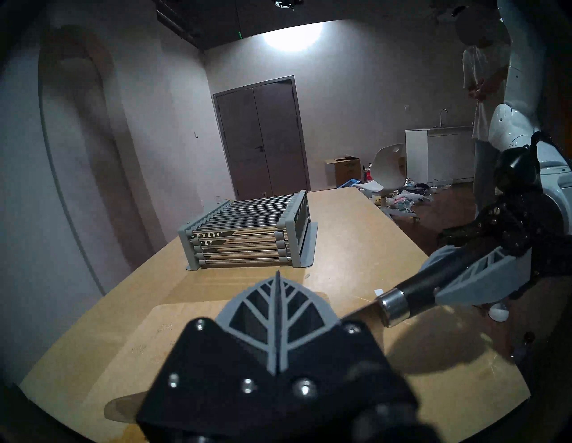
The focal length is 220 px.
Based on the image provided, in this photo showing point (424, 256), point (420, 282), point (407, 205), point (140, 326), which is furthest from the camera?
point (407, 205)

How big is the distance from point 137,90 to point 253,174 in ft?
8.900

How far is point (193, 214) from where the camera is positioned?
247.5cm

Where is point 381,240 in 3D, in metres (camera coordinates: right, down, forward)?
(0.197, 0.040, 0.415)

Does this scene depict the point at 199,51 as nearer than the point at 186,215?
No

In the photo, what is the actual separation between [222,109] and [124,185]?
2.895 metres

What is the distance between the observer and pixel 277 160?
13.755 ft

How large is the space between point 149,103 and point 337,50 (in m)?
3.355

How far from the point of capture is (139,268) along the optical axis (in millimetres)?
476

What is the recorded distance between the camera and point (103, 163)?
1.535m

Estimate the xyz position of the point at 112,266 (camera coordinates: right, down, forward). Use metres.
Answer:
(-1.295, 0.360, 1.512)

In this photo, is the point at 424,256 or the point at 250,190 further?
the point at 250,190

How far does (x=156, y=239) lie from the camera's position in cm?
194.1

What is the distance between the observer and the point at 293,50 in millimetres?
3564

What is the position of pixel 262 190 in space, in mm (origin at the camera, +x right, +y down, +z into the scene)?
(-372, -598, 4420)

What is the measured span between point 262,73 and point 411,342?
4.556 metres

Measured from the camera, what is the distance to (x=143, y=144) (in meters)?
1.792

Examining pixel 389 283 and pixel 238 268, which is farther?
pixel 238 268

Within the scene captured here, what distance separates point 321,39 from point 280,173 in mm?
2540

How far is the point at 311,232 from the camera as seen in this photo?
19.63 inches

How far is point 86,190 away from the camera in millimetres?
1374

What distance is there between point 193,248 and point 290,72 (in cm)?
428.1

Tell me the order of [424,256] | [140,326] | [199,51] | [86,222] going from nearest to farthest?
[140,326] → [424,256] → [86,222] → [199,51]
